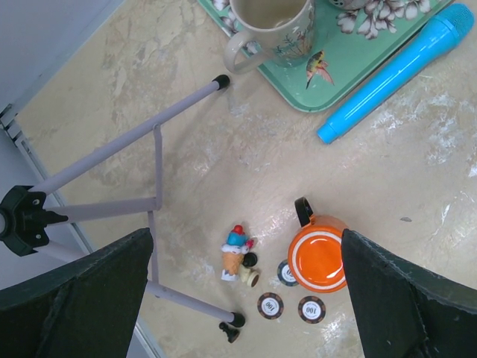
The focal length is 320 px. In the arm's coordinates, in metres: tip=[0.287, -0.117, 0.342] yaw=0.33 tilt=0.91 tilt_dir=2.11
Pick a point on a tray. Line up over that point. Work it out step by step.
Tray: at (358, 45)
Where the gripper would land: (314, 208)
Offset right in the picture ≈ 0.063 m
Offset up in the picture ≈ 0.229 m
Picture right, in the arm's axes = (cos(yaw), sin(yaw)) = (cos(0.33), sin(0.33)) = (0.946, 0.324)
Picture up, in the arm's axes = (-sin(yaw), cos(yaw)) = (-0.324, 0.946)
Move = offset right × picture right + offset up × picture up = 0.063 × (0.946, 0.324) + 0.229 × (-0.324, 0.946) = (-0.015, 0.237) m
Target = tip + move = (0.287, -0.117) + (-0.015, 0.237) = (0.272, 0.120) m
Length of the move = √((-0.015)² + 0.237²) = 0.237 m
Already lined up (within 0.02 m)? 0.237 ≥ 0.02, so no
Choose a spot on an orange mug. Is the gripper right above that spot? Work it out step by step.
Orange mug: at (314, 257)
Where the gripper would land: (314, 208)
Offset right in the picture ≈ 0.008 m
Offset up in the picture ≈ -0.056 m
Picture right, in the arm's axes = (cos(yaw), sin(yaw)) = (cos(0.33), sin(0.33)) = (0.946, 0.324)
Picture up, in the arm's axes = (-sin(yaw), cos(yaw)) = (-0.324, 0.946)
Move = offset right × picture right + offset up × picture up = 0.008 × (0.946, 0.324) + (-0.056) × (-0.324, 0.946) = (0.026, -0.050) m
Target = tip + move = (0.287, -0.117) + (0.026, -0.050) = (0.313, -0.167) m
Length of the move = √(0.026² + (-0.050)²) = 0.056 m
Lined up (within 0.02 m)? 0.056 ≥ 0.02, so no
